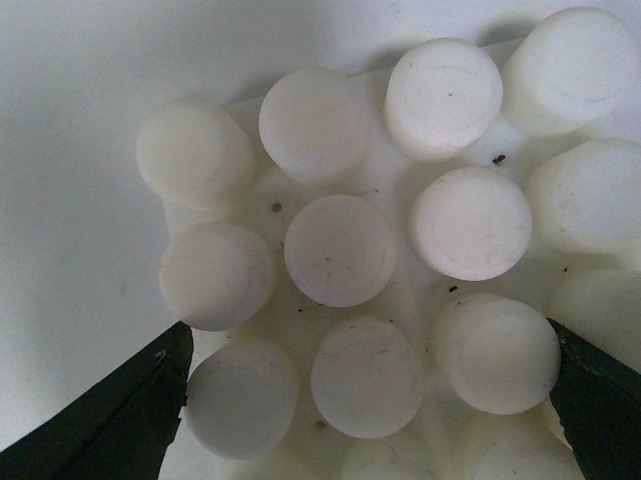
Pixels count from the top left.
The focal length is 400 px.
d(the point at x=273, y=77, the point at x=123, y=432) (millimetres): 95
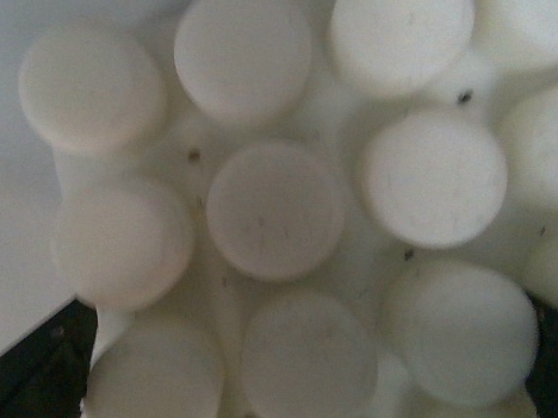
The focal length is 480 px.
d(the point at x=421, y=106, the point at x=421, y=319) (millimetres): 43
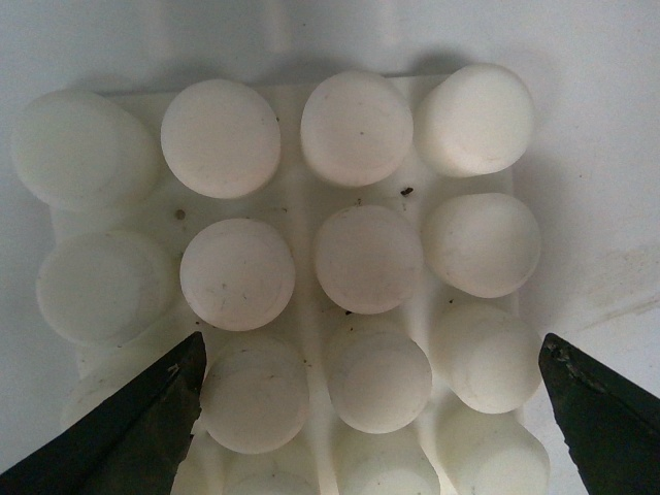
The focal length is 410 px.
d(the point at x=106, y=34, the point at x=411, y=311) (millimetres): 115
